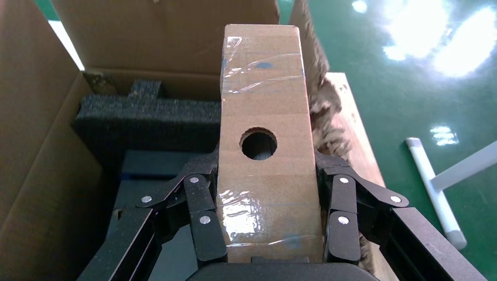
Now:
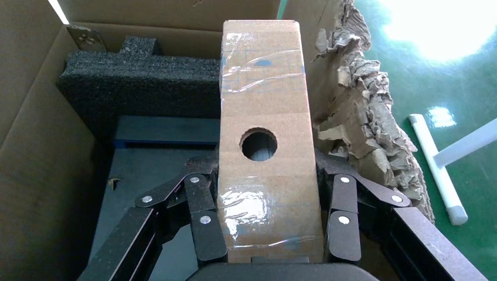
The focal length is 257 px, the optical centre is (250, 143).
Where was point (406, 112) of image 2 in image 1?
[403, 136]
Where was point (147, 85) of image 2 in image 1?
[152, 125]
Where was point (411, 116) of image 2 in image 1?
[408, 139]
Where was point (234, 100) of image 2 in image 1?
moved
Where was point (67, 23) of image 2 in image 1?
[83, 69]
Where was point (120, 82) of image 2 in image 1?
[128, 123]
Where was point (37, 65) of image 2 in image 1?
[57, 110]
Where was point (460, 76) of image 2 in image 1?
[456, 101]
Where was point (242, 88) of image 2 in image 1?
moved
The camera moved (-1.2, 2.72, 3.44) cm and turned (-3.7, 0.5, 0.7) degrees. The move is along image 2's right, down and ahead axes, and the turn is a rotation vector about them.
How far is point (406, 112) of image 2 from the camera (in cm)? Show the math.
In image 1: (403, 136)
Lens distortion: small
Corrected for the turn = (403, 136) rotated by (3.7, -0.5, -0.7) degrees = (400, 118)
Shift in x = 400 - 406 = -6 px, too small to triangulate
Depth by eye ~ 151.8 cm
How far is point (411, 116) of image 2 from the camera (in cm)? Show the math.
In image 1: (408, 139)
Lens distortion: small
Corrected for the turn = (408, 139) rotated by (3.7, -0.5, -0.7) degrees = (405, 121)
Shift in x = 405 - 411 = -6 px, too small to triangulate
Depth by eye ~ 145.0 cm
